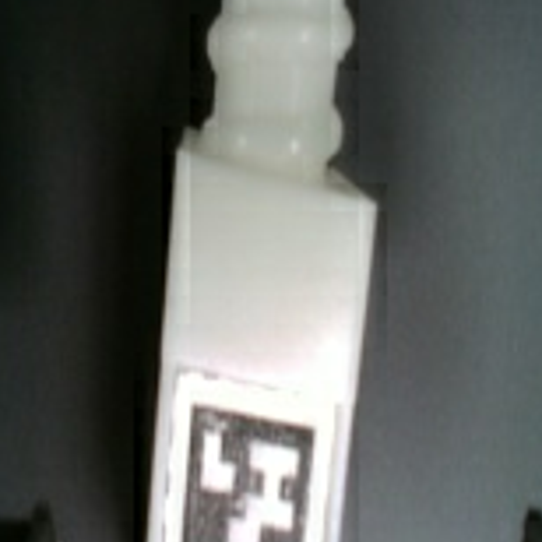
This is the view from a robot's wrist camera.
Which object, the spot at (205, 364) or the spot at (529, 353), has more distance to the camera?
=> The spot at (529, 353)
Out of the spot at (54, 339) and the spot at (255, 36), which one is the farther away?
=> The spot at (54, 339)
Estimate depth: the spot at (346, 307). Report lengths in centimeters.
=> Around 9.1 cm
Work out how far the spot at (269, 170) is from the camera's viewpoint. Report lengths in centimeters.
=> Around 8.8 cm
